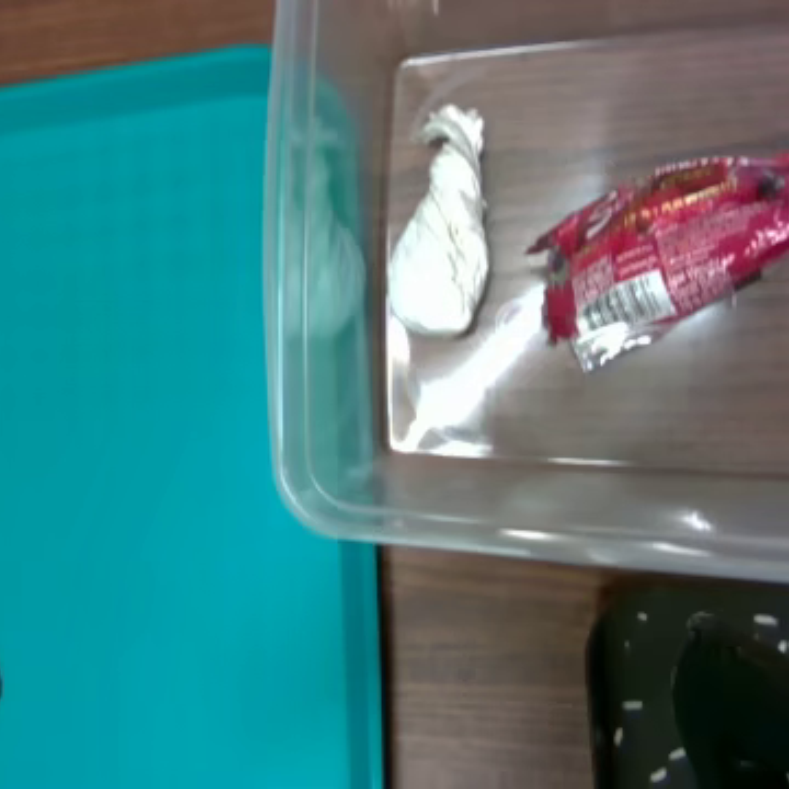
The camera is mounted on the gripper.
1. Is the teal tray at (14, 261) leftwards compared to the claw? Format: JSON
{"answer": true}
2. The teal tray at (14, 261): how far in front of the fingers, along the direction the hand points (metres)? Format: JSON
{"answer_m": 0.249}
